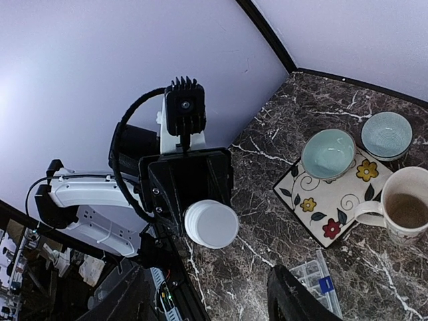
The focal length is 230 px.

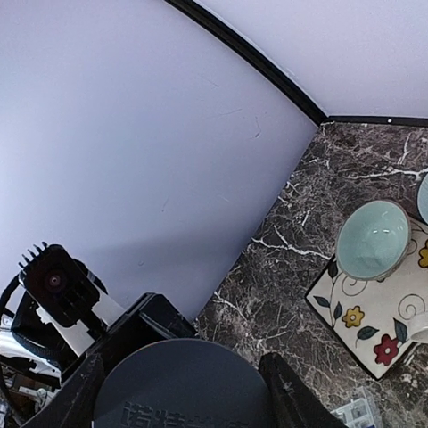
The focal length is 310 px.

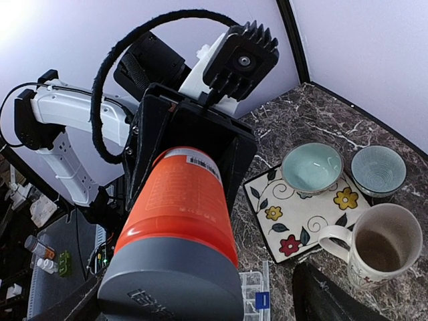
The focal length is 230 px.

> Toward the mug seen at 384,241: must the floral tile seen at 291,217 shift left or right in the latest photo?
Right.
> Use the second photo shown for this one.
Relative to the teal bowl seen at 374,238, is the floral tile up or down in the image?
Down.
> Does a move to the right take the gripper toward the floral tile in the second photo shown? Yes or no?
Yes.
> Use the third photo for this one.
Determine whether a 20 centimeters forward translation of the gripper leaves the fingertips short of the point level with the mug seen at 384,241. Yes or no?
No.
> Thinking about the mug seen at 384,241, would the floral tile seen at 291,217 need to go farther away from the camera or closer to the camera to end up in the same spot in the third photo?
Closer.
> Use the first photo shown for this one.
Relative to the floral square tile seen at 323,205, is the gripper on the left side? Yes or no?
Yes.
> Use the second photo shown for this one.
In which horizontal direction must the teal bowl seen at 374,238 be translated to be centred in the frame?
Left.
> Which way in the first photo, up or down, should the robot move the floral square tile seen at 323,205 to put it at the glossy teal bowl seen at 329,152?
Up.
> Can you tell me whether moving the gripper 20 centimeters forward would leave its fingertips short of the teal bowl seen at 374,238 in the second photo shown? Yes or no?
Yes.
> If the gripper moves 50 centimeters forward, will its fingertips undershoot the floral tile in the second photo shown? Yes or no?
No.
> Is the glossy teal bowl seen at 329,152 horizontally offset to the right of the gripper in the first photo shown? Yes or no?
Yes.
